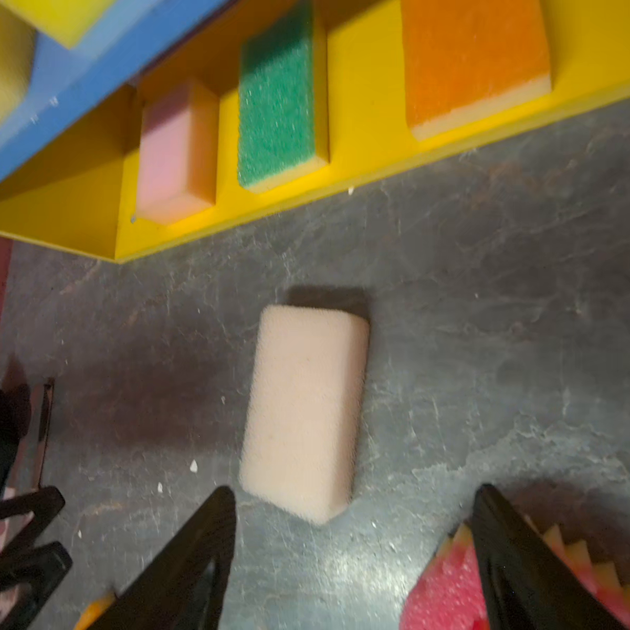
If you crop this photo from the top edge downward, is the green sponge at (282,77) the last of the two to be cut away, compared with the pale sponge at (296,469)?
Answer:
no
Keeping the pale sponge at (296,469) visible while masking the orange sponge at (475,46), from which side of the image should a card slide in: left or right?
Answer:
right
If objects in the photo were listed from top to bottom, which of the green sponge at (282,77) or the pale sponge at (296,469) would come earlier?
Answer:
the green sponge
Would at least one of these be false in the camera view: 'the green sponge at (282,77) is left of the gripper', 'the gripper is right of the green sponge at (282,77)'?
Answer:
no
